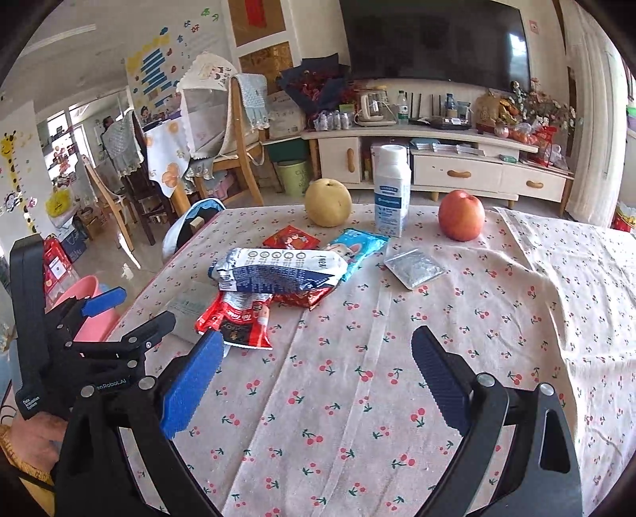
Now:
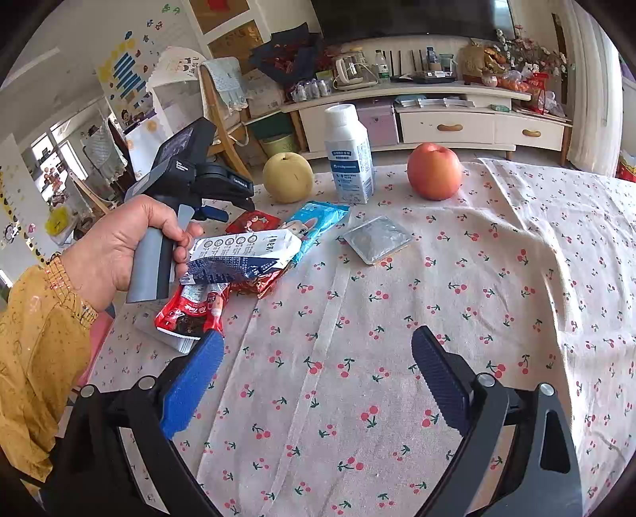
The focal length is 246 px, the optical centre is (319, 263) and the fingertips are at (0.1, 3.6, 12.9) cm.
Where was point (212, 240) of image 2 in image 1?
[256, 251]
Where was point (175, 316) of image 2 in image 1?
[217, 322]
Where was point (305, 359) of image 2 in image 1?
[356, 369]
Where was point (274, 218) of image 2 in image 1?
[314, 238]
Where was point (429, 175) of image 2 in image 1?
[458, 218]
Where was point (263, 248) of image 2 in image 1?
[315, 265]
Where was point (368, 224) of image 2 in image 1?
[406, 255]
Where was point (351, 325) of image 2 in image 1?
[397, 340]
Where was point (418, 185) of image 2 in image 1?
[447, 226]
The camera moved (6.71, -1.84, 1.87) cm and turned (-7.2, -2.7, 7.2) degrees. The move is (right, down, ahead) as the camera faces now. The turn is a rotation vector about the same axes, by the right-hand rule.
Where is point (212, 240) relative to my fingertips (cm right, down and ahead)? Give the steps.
In image 1: (256, 251)
Lens distortion: too large to triangulate
Depth ≈ 25.9 cm
Right of the camera ≈ -12.2 cm
Down from the camera ≈ -2.6 cm
Offset = (right, down, depth) − fingertips = (-12.2, -2.6, 25.9) − (0.1, 3.6, 12.9) = (-12.3, -6.2, 13.0) cm
Is that point where the fingertips would close? no
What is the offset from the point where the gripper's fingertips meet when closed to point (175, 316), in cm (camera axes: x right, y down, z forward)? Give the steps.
In image 1: (217, 322)
Lens distortion: too large to triangulate
Depth ≈ 22.9 cm
Right of the camera ≈ -15.7 cm
Down from the camera ≈ 5.8 cm
Offset = (right, down, depth) − fingertips = (-15.7, 5.8, 22.9) − (0.1, 3.6, 12.9) = (-15.8, 2.2, 10.0) cm
Is that point where the fingertips would close? no
